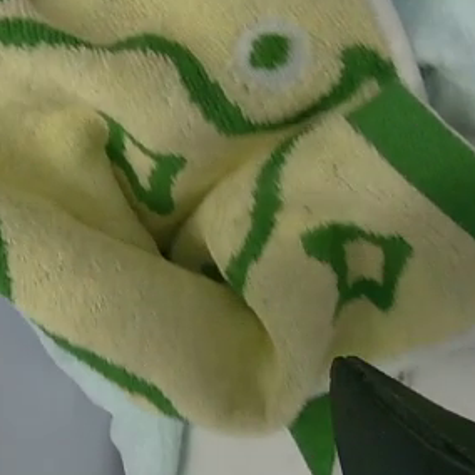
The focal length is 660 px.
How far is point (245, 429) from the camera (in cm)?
18.3
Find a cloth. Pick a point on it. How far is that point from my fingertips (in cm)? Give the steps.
Where the fingertips would meet: at (151, 367), depth ≈ 14.9 cm
Cloth: at (171, 143), depth ≈ 17.6 cm
Forward = object depth − fingertip depth = 17.6 − 14.9 = 2.7 cm
Right of the fingertips ≈ 0.4 cm
Down from the fingertips ≈ -5.7 cm
Distance = √(forward² + right² + down²) = √(2.7² + 0.4² + (-5.7)²) = 6.3 cm
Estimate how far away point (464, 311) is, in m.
0.156
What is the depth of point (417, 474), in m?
0.096
